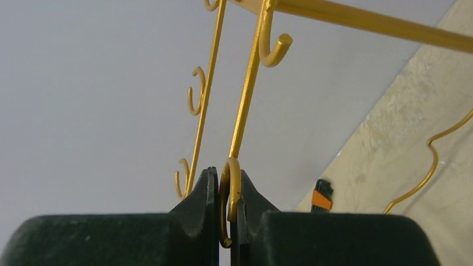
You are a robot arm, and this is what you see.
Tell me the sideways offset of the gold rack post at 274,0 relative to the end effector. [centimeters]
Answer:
Right by 1.6cm
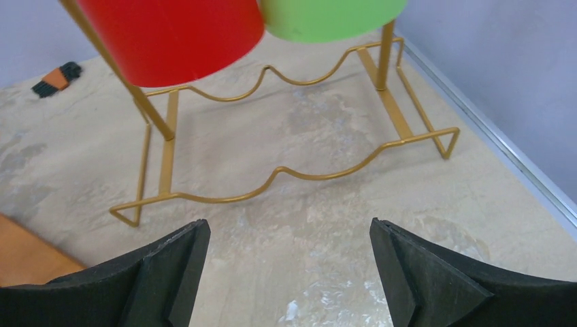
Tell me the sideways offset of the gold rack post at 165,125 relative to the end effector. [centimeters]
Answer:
Left by 12.9cm
